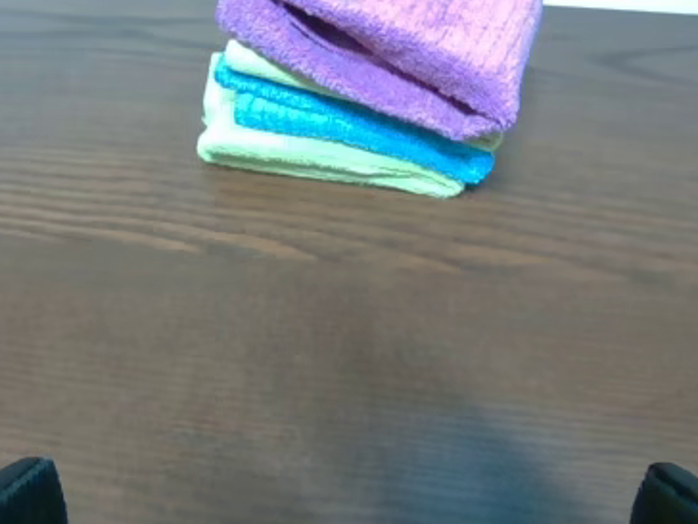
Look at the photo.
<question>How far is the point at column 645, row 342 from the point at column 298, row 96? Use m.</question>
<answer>0.21</answer>
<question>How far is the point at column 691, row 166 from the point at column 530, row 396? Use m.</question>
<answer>0.22</answer>
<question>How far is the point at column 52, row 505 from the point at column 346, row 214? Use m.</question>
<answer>0.27</answer>
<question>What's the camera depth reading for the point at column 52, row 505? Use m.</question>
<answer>0.09</answer>
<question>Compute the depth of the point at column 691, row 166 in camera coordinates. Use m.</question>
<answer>0.39</answer>
